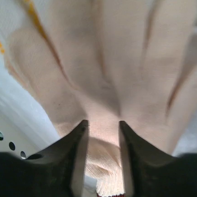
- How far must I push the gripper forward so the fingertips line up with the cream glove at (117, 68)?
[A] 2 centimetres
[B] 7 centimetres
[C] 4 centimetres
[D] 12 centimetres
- [A]
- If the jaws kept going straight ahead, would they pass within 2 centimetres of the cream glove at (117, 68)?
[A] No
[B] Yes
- [A]
